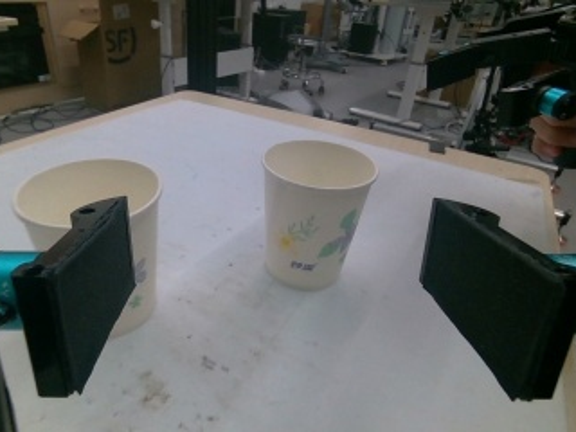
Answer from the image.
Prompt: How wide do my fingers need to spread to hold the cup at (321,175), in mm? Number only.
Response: 56

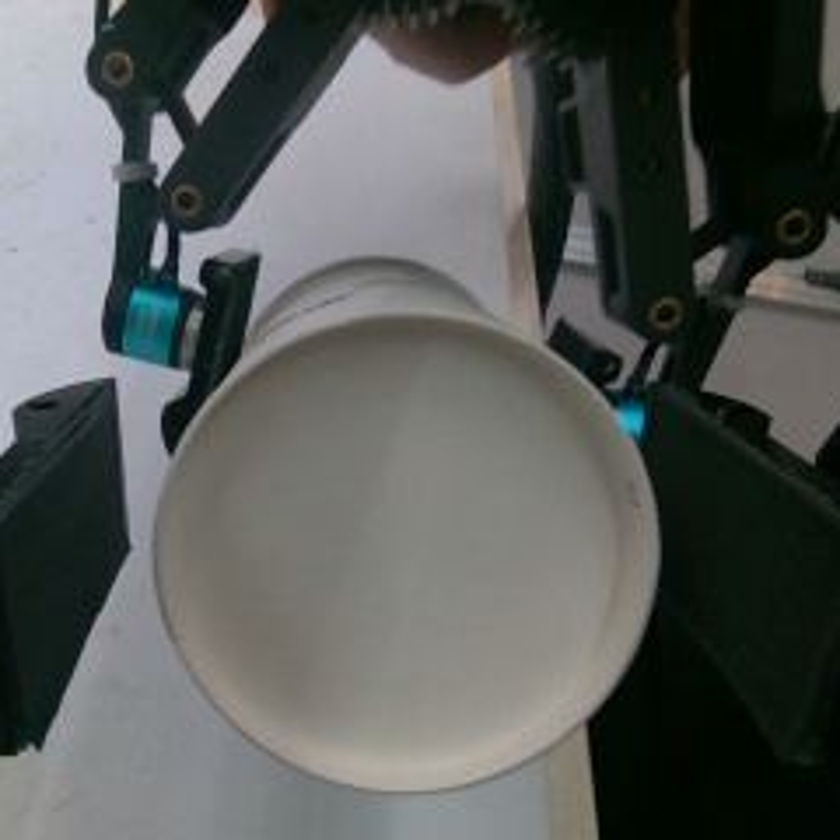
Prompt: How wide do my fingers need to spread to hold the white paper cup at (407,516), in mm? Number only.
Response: 52

